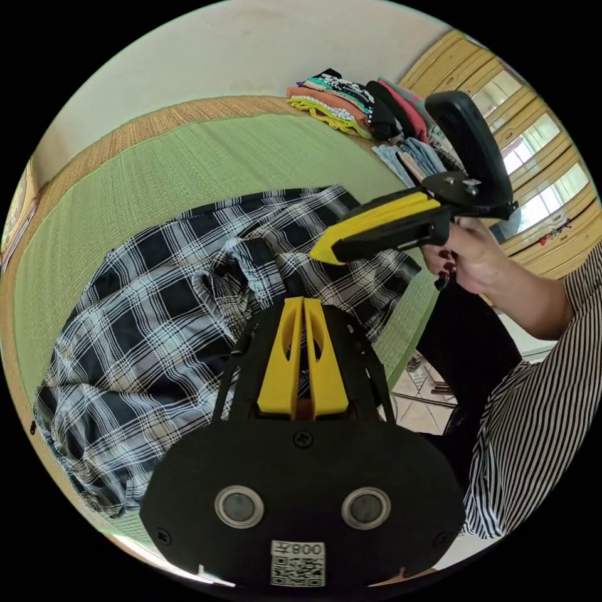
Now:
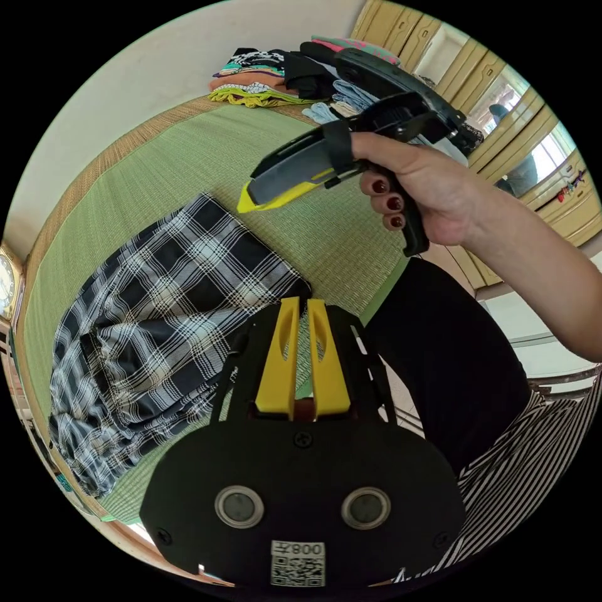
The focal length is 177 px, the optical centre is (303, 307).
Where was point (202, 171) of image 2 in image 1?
[332, 175]
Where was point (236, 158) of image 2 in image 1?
[352, 176]
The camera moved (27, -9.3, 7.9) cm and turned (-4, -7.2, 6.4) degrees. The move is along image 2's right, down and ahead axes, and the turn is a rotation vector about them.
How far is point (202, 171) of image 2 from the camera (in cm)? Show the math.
In image 1: (332, 175)
Lens distortion: too large to triangulate
Estimated depth ≈ 24.6 cm
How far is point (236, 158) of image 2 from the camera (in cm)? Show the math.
In image 1: (352, 176)
Lens distortion: too large to triangulate
Estimated depth ≈ 26.4 cm
